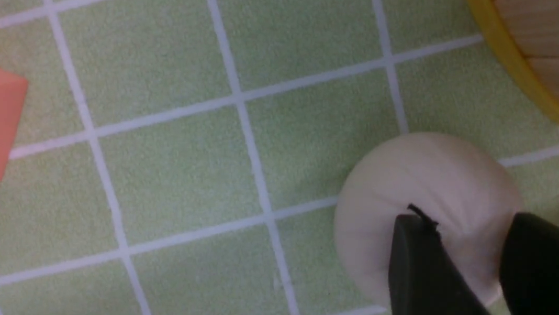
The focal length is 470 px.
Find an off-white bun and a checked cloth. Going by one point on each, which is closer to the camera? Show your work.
Off-white bun: pixel (415, 184), depth ≈ 12.1 cm
Checked cloth: pixel (154, 158), depth ≈ 15.4 cm
Depths: 12.1 < 15.4
Closer: off-white bun
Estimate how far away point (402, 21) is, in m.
0.145
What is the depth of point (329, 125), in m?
0.150
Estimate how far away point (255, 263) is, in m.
0.158
